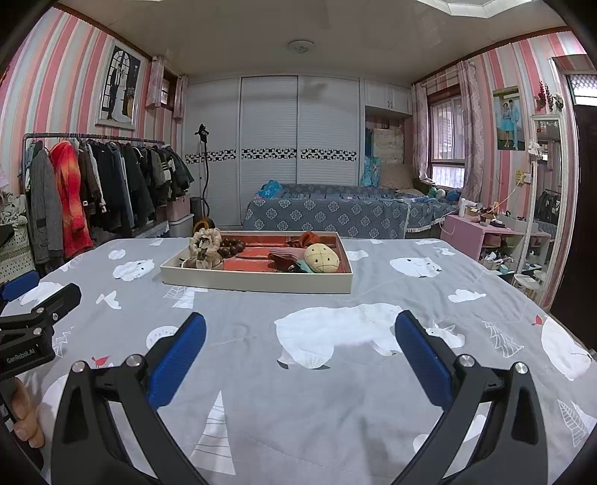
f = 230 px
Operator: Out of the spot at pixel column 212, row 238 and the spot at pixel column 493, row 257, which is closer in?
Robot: Closer: the spot at pixel column 212, row 238
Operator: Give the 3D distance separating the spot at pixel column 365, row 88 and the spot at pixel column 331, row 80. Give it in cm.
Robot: They're about 58 cm apart.
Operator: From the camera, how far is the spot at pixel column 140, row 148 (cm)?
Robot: Approximately 178 cm.
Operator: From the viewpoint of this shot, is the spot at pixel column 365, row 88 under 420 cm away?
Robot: Yes
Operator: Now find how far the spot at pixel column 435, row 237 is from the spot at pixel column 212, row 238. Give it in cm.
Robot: Somewhere around 198 cm.
